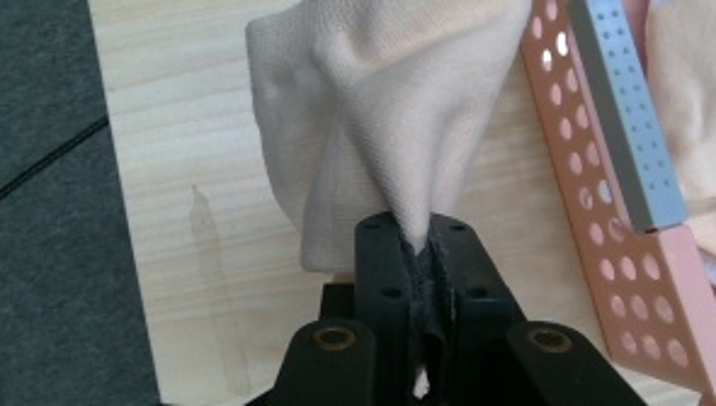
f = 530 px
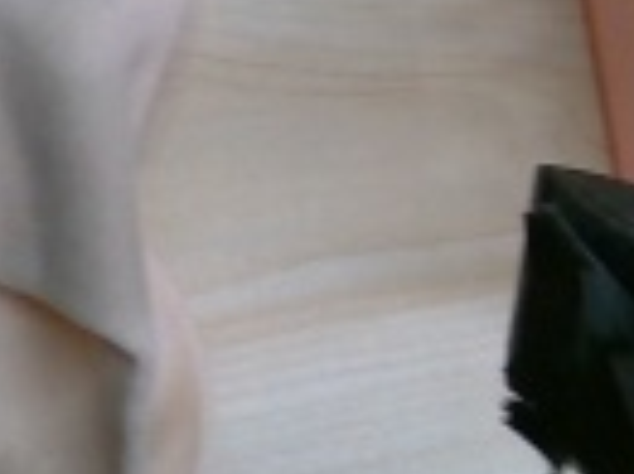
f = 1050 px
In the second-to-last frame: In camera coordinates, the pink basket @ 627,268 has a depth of 19.7 centimeters.
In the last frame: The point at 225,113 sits 17.9 centimeters from the camera.
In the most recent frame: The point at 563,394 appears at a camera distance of 10.1 centimeters.
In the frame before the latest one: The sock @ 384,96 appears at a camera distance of 10.6 centimeters.
